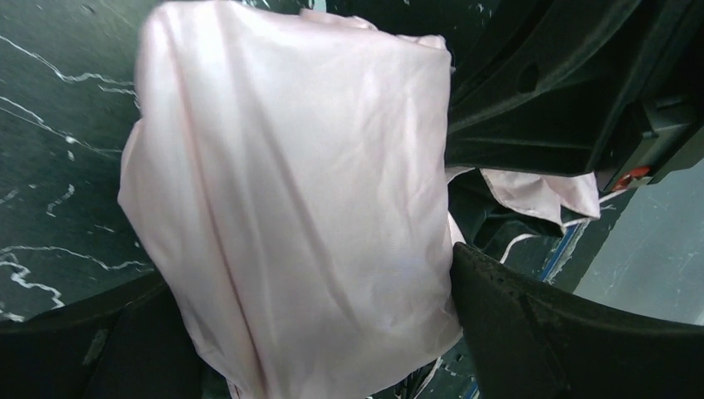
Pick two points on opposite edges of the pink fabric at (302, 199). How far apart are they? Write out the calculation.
Physical size ≈ 9.1 cm
Edge pixels: (121, 205), (447, 195)
Apparent size = √((447 - 121)² + (205 - 195)²) = 326 px
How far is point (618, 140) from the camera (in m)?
0.113
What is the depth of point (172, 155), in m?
0.085
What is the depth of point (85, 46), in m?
0.116
